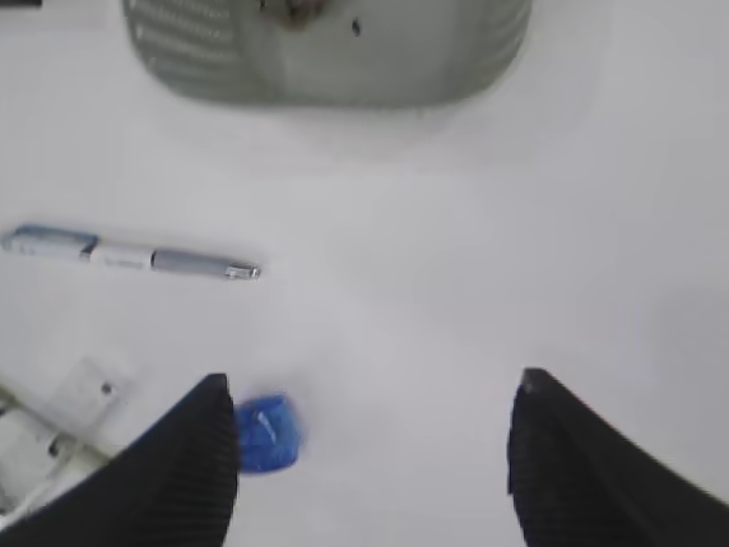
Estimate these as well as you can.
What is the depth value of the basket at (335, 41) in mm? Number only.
314
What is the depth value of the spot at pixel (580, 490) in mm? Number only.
85
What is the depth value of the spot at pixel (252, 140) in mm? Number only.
326
